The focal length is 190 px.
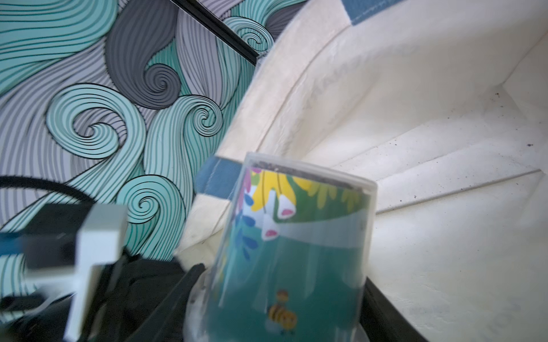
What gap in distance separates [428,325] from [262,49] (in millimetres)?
730

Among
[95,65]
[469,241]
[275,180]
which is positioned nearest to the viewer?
[275,180]

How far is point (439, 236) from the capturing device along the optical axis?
0.233 meters

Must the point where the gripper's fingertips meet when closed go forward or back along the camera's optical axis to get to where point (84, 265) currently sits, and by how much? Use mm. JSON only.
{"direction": "forward", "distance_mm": 36}

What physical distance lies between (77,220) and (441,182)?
361 millimetres

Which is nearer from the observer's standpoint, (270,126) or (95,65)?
(270,126)

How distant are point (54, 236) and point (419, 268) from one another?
1.119ft

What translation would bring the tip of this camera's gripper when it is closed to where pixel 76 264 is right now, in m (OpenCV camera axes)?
(-0.137, 0.009, 0.034)

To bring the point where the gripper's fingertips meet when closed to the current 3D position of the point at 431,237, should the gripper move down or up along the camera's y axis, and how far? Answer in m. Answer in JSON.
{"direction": "down", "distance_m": 0.028}

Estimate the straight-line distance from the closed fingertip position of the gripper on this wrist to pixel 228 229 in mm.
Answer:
42

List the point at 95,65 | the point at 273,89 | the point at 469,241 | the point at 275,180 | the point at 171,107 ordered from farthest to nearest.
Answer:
the point at 171,107 > the point at 95,65 > the point at 469,241 > the point at 273,89 > the point at 275,180

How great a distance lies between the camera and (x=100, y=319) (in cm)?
14.4

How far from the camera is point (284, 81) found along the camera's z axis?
13.0cm

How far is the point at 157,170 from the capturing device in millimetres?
577

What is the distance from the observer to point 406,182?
0.272 meters

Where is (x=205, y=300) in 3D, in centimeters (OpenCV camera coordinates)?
(-2.8, 4.6, 7.2)

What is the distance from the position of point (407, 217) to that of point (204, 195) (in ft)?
0.844

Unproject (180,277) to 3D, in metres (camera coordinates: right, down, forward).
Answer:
(-0.095, 0.097, 0.184)

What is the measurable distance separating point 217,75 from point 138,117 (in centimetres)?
27.3

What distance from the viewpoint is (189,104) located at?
60.4 centimetres

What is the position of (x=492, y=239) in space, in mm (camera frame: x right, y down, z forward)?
(230, 71, 207)

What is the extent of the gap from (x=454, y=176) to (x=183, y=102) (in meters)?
0.654

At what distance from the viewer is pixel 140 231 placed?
0.572 metres

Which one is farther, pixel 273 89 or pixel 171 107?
pixel 171 107

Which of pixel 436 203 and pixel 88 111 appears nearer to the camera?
pixel 436 203

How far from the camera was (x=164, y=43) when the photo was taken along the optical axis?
532 millimetres
